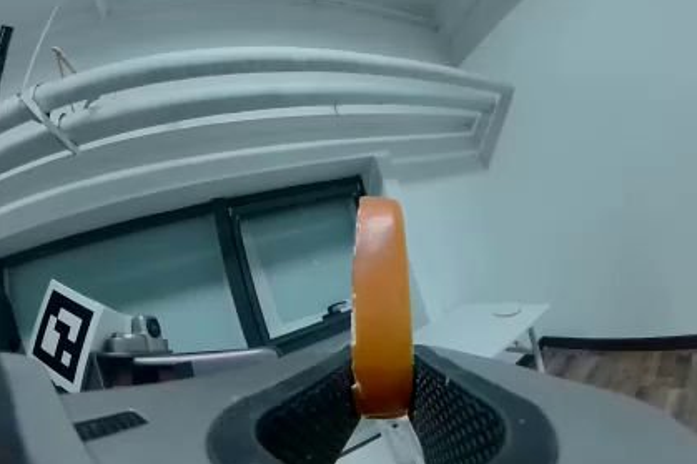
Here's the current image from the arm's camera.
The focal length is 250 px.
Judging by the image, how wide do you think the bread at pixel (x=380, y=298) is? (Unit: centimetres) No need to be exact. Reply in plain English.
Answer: The bread at pixel (x=380, y=298) measures 2 centimetres across.
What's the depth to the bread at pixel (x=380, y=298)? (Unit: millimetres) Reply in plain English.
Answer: Looking through the camera, the bread at pixel (x=380, y=298) is about 96 millimetres away.
